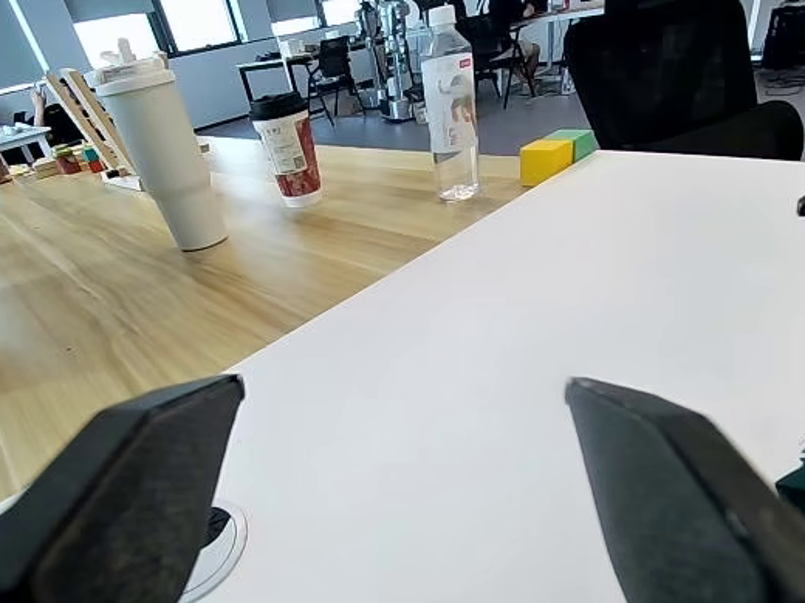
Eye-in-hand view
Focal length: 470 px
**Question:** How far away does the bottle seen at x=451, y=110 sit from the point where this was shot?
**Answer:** About 53.5 cm

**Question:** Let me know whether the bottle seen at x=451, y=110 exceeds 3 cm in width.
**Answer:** Yes

